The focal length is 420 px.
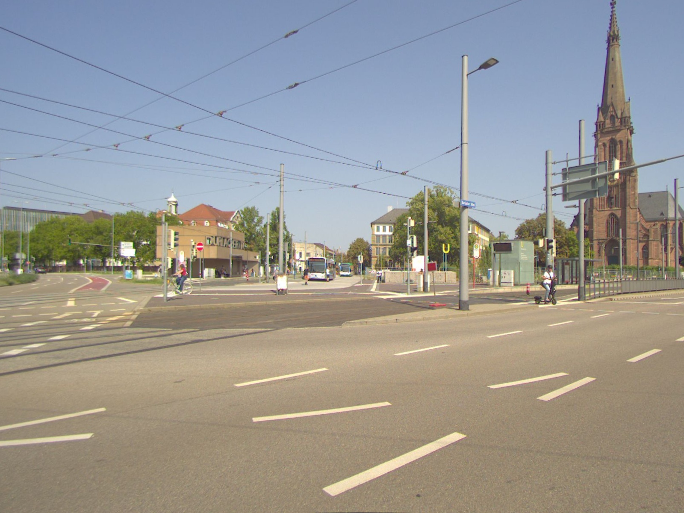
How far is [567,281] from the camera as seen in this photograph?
40.4 m

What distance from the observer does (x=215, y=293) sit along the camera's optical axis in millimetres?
25340

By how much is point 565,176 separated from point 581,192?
1030 mm

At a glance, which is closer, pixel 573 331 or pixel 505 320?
pixel 573 331

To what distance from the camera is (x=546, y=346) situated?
7.71 metres

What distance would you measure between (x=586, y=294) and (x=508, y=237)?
16.9 metres

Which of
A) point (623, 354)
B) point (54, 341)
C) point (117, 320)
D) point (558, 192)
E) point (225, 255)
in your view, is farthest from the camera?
point (225, 255)

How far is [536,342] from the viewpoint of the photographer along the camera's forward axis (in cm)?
799

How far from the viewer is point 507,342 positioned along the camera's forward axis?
8.09 meters

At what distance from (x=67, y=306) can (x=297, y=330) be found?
11.0m

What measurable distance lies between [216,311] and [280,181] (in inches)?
504

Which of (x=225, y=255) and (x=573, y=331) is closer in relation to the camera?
(x=573, y=331)

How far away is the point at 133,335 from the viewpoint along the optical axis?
965 centimetres

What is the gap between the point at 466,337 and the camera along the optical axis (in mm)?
8596

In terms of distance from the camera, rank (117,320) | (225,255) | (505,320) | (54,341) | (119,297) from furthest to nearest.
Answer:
(225,255) > (119,297) > (117,320) > (505,320) > (54,341)

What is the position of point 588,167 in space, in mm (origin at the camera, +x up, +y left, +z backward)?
(3841, -11103, -18402)

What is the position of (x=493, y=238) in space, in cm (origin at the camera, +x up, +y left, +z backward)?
(166, -1475, -4012)

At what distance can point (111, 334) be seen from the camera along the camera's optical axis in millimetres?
9983

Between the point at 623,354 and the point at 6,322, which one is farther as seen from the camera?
the point at 6,322

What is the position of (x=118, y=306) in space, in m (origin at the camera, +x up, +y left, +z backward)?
(-1.82, 8.41, -16.35)

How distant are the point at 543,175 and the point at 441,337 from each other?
14.0m

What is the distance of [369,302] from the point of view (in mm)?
18812

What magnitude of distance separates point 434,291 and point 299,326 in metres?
17.6
